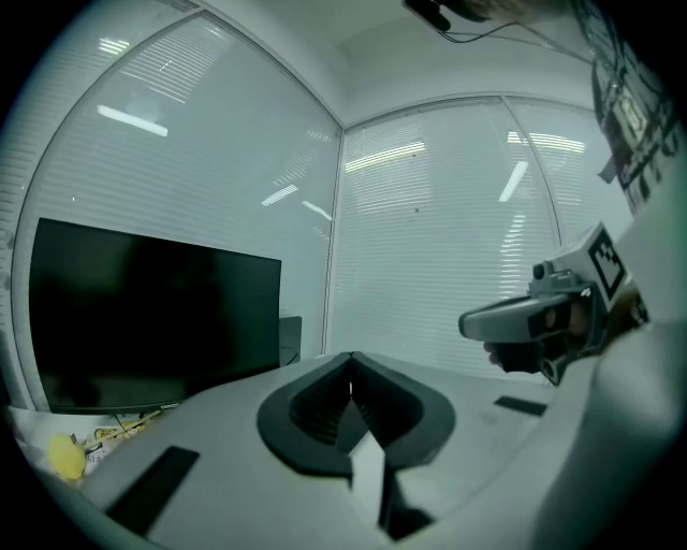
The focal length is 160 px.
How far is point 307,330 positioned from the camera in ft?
2.602

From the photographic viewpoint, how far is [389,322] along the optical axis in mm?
734

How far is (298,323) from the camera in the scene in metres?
0.694

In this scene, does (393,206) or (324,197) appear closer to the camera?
(393,206)

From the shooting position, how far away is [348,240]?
90.1 cm

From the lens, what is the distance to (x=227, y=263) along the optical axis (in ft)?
1.094

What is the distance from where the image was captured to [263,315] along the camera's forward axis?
1.335 feet

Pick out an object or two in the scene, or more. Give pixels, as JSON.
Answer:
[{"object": "monitor", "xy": [150, 312]}]

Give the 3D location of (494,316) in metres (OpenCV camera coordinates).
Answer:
(0.120, 0.034, 0.101)

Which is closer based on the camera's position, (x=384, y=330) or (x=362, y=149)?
(x=384, y=330)

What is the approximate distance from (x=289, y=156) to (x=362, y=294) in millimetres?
781

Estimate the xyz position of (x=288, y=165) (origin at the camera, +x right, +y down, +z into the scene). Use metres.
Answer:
(-0.270, -0.511, 0.662)

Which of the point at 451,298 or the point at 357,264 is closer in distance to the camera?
the point at 451,298

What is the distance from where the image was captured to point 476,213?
1.889 ft

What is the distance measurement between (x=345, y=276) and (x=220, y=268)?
637 millimetres

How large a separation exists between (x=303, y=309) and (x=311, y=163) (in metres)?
0.790

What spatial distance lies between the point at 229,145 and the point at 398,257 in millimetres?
843

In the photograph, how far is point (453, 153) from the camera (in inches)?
24.75
